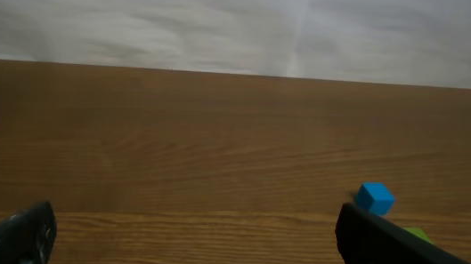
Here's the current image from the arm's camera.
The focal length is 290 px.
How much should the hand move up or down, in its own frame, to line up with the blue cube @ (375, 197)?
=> Down 15 cm.
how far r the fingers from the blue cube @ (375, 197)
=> Approximately 31 cm.
